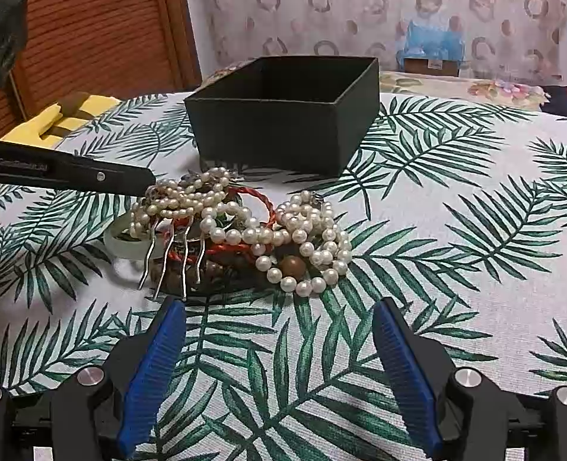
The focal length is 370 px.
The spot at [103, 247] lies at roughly 23.4 cm from the camera.
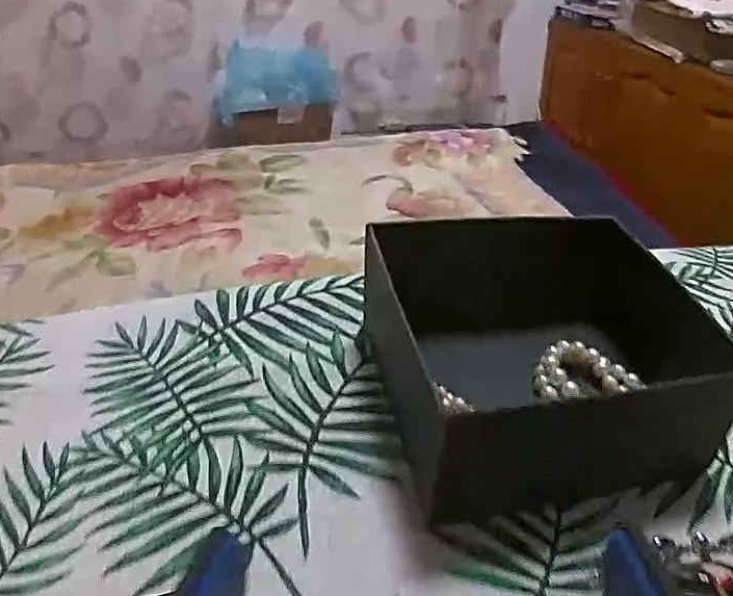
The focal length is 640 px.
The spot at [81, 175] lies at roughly 124.1 cm from the camera.
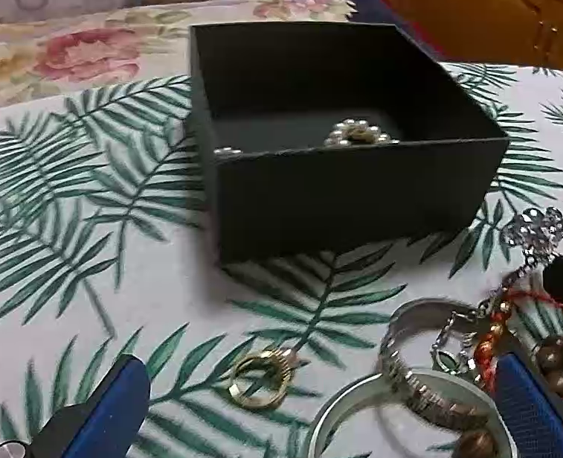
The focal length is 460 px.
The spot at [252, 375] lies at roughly 16.0 cm from the camera.
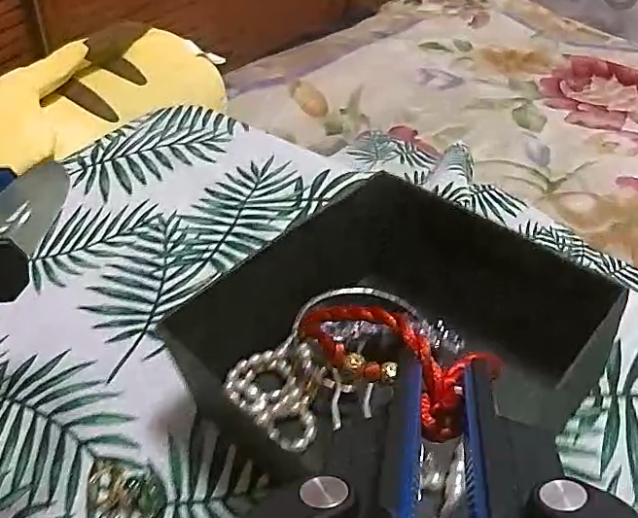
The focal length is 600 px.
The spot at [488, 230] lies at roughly 23.9 cm from the camera.
